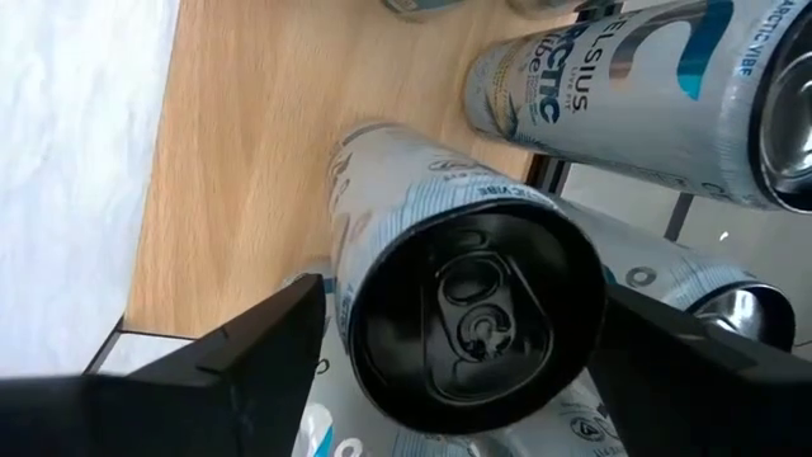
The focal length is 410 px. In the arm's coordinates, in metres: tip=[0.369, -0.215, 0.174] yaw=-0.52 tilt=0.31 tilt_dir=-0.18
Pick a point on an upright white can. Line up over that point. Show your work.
Upright white can: pixel (471, 305)
Spot straight below the gripper: (442, 297)
Error right in the picture: about -0.002 m
Error up in the picture: about 0.007 m
Picture right, in the arm's axes = (cos(yaw), sin(yaw)) = (cos(-0.52), sin(-0.52)) = (0.868, -0.497)
Picture up, in the arm's axes = (-sin(yaw), cos(yaw)) = (0.497, 0.868)
Move = error right * picture right + error up * picture up = -0.002 * (0.868, -0.497) + 0.007 * (0.497, 0.868) = (0.002, 0.007) m
Target = tip + move = (0.369, -0.215) + (0.002, 0.007) = (0.371, -0.208) m
Length of the move = sqrt(0.002^2 + 0.007^2) = 0.007 m
Lined up before the move (within 0.02 m)? 0.007 < 0.02, so yes
